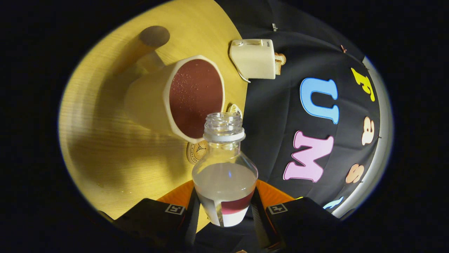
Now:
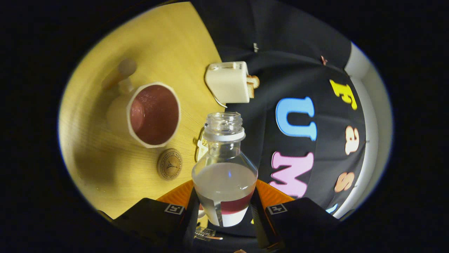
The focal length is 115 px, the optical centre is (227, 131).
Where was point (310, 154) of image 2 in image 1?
[331, 137]
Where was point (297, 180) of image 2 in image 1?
[316, 164]
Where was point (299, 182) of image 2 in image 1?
[317, 166]
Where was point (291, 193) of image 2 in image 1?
[308, 176]
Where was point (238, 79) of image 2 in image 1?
[266, 56]
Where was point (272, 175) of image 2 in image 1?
[292, 155]
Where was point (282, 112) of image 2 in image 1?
[306, 91]
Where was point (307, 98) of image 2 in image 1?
[331, 81]
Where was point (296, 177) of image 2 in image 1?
[314, 160]
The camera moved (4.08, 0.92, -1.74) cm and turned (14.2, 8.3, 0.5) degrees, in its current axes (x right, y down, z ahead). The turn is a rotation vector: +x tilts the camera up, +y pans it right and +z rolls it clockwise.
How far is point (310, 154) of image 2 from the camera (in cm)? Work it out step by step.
Same point in image 1: (331, 137)
Lens distortion: too large to triangulate
Estimated depth ~ 57.7 cm
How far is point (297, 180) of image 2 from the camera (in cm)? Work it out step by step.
Same point in image 1: (316, 164)
Lens distortion: too large to triangulate
Estimated depth ~ 55.7 cm
